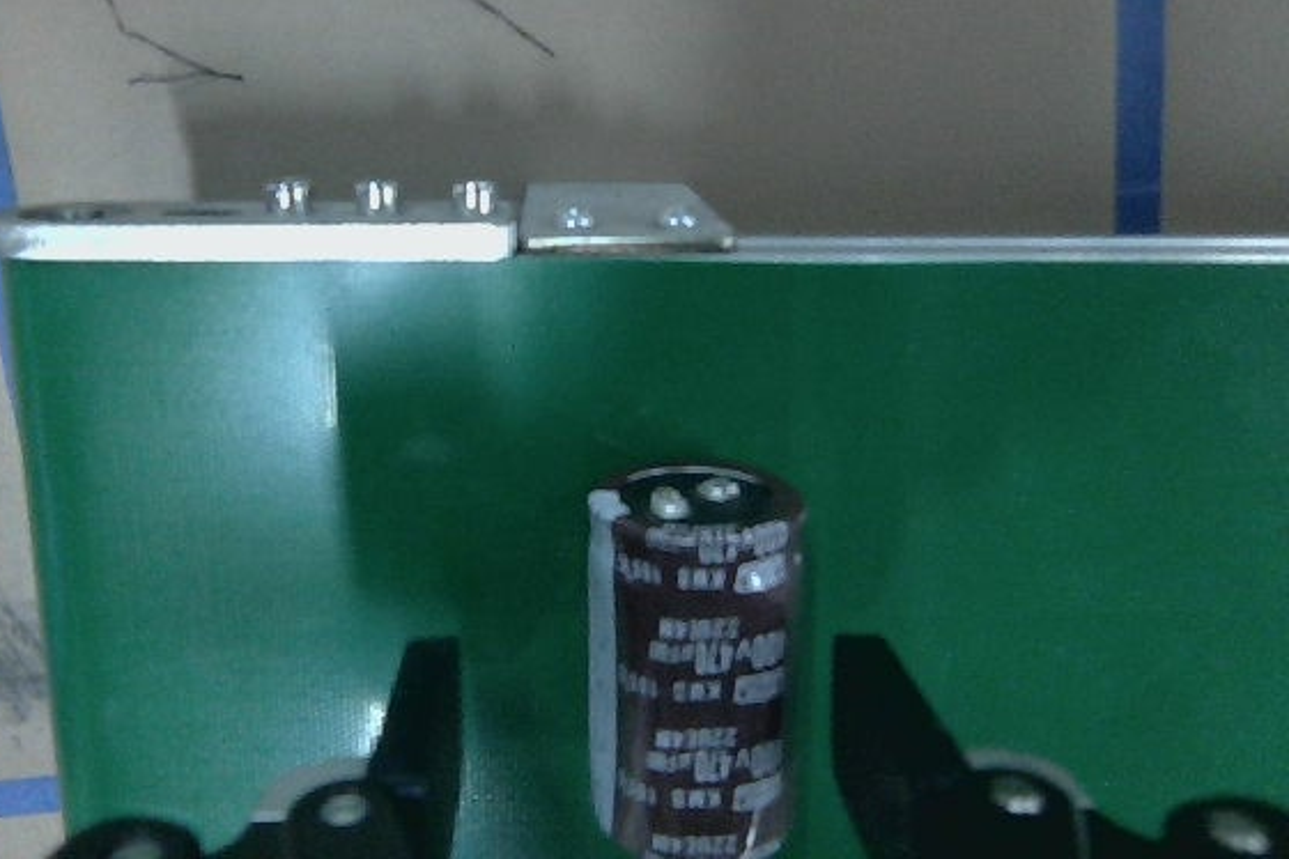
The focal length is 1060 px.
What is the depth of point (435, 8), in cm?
22.1
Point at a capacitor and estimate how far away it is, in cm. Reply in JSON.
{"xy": [695, 543], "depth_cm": 14.5}
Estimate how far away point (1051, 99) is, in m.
0.224
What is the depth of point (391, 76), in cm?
22.4
